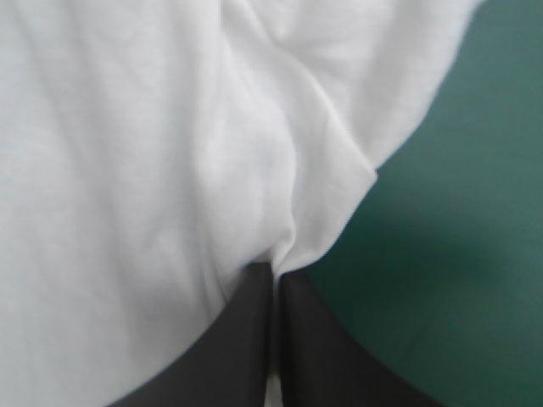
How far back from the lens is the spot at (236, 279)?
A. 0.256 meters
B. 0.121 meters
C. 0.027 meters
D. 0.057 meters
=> B. 0.121 meters
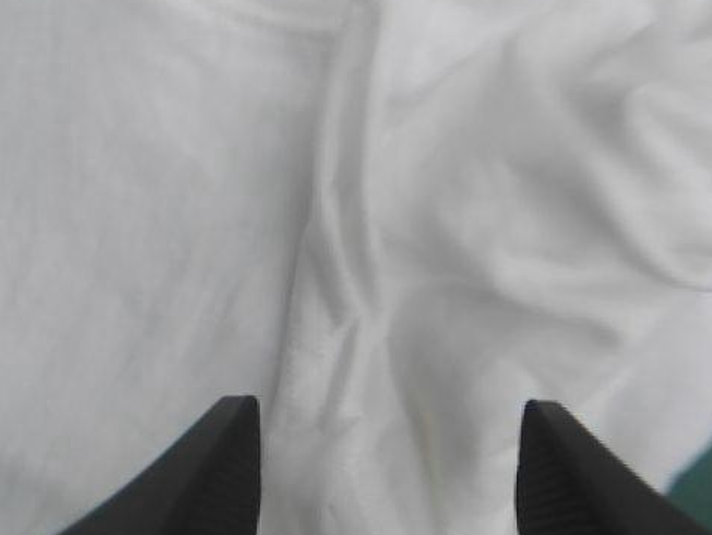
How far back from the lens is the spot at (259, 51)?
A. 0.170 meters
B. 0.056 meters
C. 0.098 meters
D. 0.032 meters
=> A. 0.170 meters
